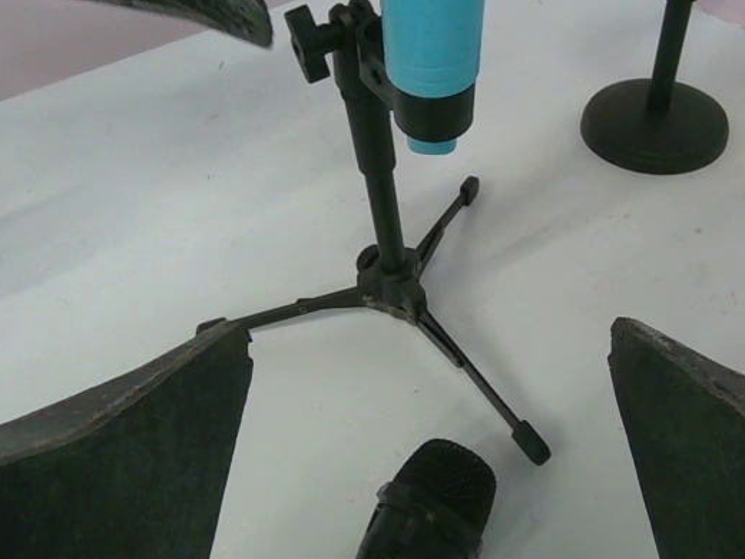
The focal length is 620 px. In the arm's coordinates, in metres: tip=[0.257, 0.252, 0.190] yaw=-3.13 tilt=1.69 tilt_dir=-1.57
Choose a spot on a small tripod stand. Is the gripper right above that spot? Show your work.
Small tripod stand: pixel (388, 291)
Going straight down, the gripper lands at: (455, 555)
Error right in the picture ≈ -0.034 m
Error up in the picture ≈ 0.144 m
Picture right, in the arm's axes = (cos(yaw), sin(yaw)) = (cos(-3.13), sin(-3.13)) = (-1.000, -0.012)
Picture up, in the arm's axes = (-sin(yaw), cos(yaw)) = (0.012, -1.000)
Move = error right · picture right + error up · picture up = -0.034 · (-1.000, -0.012) + 0.144 · (0.012, -1.000) = (0.036, -0.144) m
New position = tip + move = (0.257, 0.252) + (0.036, -0.144) = (0.293, 0.108) m
Length of the move = √(0.036² + (-0.144)²) = 0.148 m
Lined up (within 0.02 m)? 0.148 ≥ 0.02, so no
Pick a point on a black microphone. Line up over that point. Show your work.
Black microphone: pixel (419, 546)
Going straight down, the gripper lands at: (455, 555)
Error right in the picture ≈ -0.015 m
Error up in the picture ≈ 0.001 m
Picture right, in the arm's axes = (cos(yaw), sin(yaw)) = (cos(-3.13), sin(-3.13)) = (-1.000, -0.012)
Picture up, in the arm's axes = (-sin(yaw), cos(yaw)) = (0.012, -1.000)
Move = error right · picture right + error up · picture up = -0.015 · (-1.000, -0.012) + 0.001 · (0.012, -1.000) = (0.015, -0.001) m
New position = tip + move = (0.257, 0.252) + (0.015, -0.001) = (0.272, 0.251) m
Length of the move = √(0.015² + (-0.001)²) = 0.015 m
Lined up to begin with (within 0.02 m)? 0.015 < 0.02, so yes
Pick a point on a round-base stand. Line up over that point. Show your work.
Round-base stand: pixel (655, 144)
Going straight down, the gripper lands at: (455, 555)
Error right in the picture ≈ 0.154 m
Error up in the picture ≈ 0.289 m
Picture right, in the arm's axes = (cos(yaw), sin(yaw)) = (cos(-3.13), sin(-3.13)) = (-1.000, -0.012)
Picture up, in the arm's axes = (-sin(yaw), cos(yaw)) = (0.012, -1.000)
Move = error right · picture right + error up · picture up = 0.154 · (-1.000, -0.012) + 0.289 · (0.012, -1.000) = (-0.151, -0.291) m
New position = tip + move = (0.257, 0.252) + (-0.151, -0.291) = (0.106, -0.039) m
Length of the move = √((-0.151)² + (-0.291)²) = 0.328 m
Lined up to begin with (within 0.02 m)? 0.328 ≥ 0.02, so no
